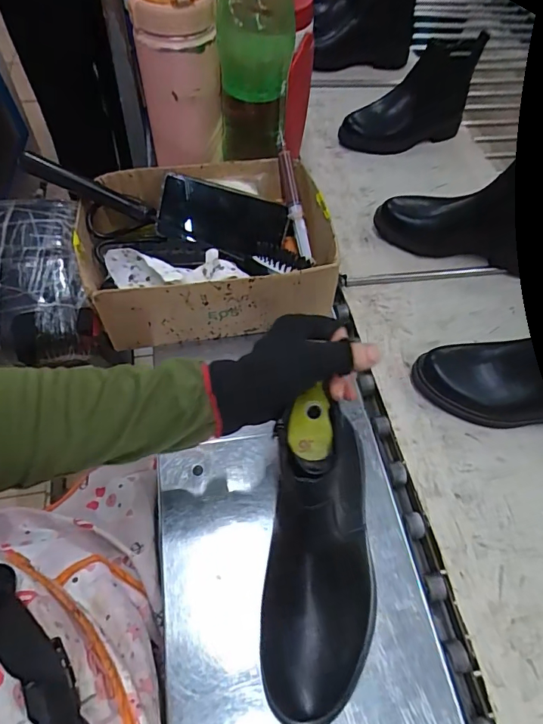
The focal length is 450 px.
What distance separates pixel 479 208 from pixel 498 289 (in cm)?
12.0

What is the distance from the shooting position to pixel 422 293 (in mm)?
647

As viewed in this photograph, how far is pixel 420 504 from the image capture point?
48.4 cm

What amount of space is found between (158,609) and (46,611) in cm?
13.5

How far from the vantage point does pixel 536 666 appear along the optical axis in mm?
407

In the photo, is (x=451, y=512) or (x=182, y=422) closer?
(x=182, y=422)

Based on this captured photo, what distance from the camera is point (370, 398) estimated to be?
0.567 meters

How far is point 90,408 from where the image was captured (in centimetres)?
30.7

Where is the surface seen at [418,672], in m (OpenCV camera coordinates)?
(0.122, 0.258, 0.378)

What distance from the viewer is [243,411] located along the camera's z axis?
1.121 feet

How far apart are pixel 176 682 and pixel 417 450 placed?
0.325m

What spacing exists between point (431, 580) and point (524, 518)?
4.94 inches

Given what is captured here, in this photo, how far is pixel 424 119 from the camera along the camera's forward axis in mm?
814

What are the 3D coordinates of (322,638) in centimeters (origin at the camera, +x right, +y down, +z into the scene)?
(3.8, 20.3, 33.5)

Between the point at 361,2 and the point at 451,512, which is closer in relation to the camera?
the point at 451,512

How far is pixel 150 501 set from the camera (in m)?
0.460

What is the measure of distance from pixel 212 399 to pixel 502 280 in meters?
0.546

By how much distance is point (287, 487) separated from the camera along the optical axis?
329 mm

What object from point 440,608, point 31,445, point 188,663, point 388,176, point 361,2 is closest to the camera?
point 31,445

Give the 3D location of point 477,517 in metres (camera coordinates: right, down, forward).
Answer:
(0.216, 0.163, 0.477)

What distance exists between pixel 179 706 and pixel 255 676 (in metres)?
0.064

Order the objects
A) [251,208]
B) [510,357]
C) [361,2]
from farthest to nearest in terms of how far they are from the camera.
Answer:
[361,2]
[251,208]
[510,357]

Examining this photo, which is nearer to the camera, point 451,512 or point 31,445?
point 31,445
